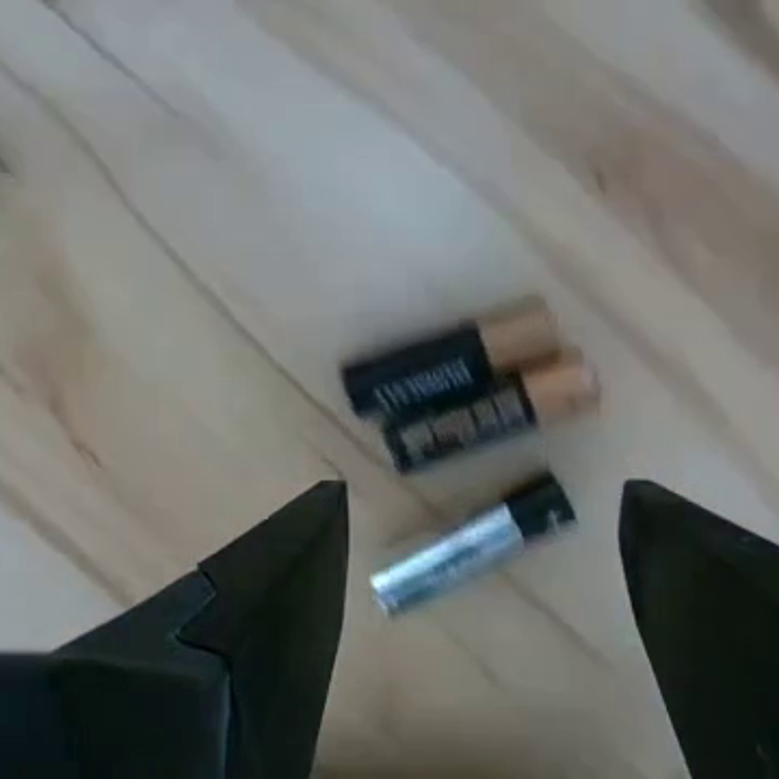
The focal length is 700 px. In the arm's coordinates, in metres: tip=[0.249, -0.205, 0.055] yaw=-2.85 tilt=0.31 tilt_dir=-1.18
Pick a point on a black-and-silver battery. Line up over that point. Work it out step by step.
Black-and-silver battery: pixel (533, 511)
Going straight down, the gripper lands at: (470, 458)
Offset right in the image ≈ 0.014 m
Offset up in the image ≈ -0.013 m
Image right, in the arm's axes = (cos(yaw), sin(yaw)) = (cos(-2.85), sin(-2.85)) = (-0.958, -0.287)
Image up, in the arm's axes = (-sin(yaw), cos(yaw)) = (0.287, -0.958)
Move = offset right × image right + offset up × image up = 0.014 × (-0.958, -0.287) + (-0.013) × (0.287, -0.958) = (-0.017, 0.008) m
Goal = tip + move = (0.249, -0.205) + (-0.017, 0.008) = (0.232, -0.197) m
Length of the move = √((-0.017)² + 0.008²) = 0.019 m
Lined up already (within 0.02 m)? 0.019 < 0.02, so yes
